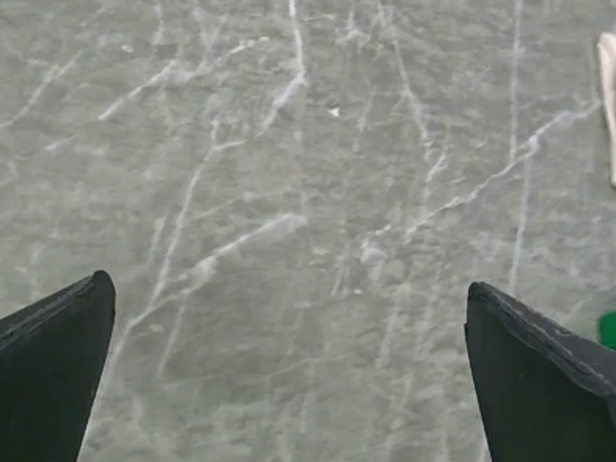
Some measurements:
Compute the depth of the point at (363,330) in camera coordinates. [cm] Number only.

47.2

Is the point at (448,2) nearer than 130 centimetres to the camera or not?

Yes.

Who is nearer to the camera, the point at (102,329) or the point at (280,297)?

point at (102,329)

